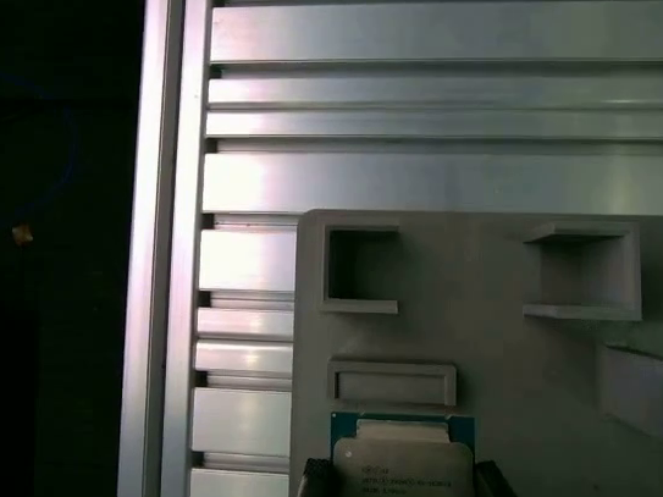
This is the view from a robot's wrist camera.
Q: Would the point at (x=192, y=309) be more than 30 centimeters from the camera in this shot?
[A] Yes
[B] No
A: B
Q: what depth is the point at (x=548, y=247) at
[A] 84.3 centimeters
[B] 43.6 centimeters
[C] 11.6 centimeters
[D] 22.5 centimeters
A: D
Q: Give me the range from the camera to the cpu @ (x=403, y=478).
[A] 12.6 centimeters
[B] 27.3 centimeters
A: A
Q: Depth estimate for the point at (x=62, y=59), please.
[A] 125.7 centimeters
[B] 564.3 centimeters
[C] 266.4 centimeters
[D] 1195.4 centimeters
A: A
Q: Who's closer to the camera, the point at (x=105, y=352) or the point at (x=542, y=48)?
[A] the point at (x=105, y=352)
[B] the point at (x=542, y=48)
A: B
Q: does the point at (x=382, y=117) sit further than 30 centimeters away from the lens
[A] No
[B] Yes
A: A
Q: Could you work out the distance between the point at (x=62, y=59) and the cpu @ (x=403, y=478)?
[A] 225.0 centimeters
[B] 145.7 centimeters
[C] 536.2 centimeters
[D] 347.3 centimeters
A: B
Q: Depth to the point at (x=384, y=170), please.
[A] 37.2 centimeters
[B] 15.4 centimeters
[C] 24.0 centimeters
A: C
